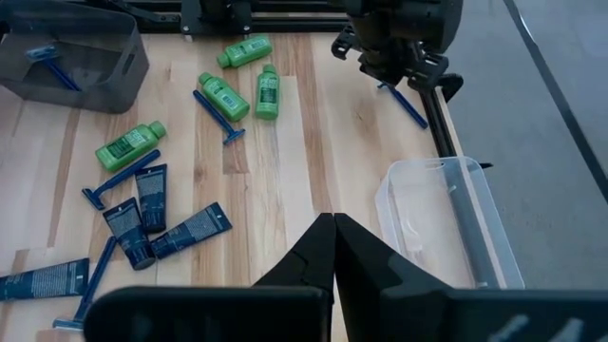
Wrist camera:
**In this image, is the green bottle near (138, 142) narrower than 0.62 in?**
no

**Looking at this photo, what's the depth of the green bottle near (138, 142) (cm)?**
Around 45.4 cm.

